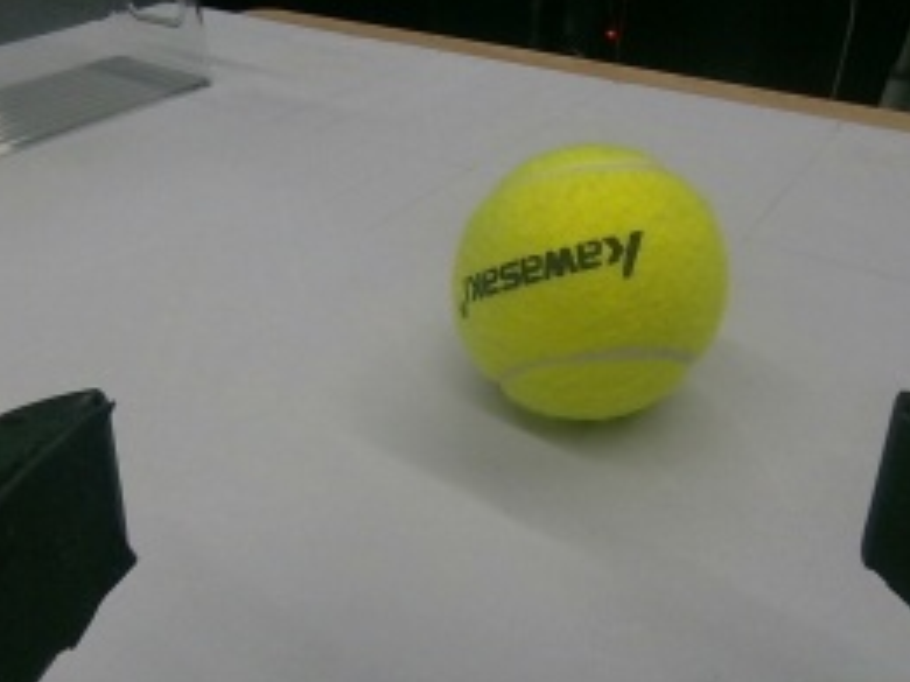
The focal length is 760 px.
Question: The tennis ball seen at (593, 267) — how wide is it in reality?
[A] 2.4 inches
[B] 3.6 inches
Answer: [A]

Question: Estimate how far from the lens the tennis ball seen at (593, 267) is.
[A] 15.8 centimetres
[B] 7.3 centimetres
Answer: [A]

